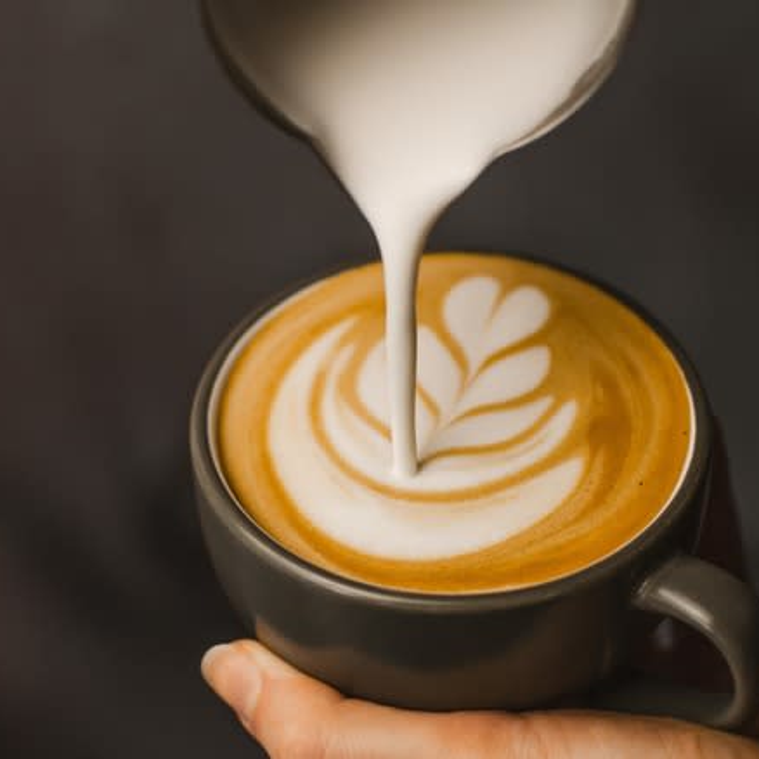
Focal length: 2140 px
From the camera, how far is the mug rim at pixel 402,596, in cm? Around 40.6cm.
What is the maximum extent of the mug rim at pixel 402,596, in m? Probably 0.100m.
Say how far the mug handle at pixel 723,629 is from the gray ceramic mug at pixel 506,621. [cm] Approximately 4.1cm.
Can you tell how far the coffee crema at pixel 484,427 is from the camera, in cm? 46.1cm, roughly.
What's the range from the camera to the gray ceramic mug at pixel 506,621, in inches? I'd say 16.0in.
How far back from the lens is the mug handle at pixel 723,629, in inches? 15.9in from the camera.
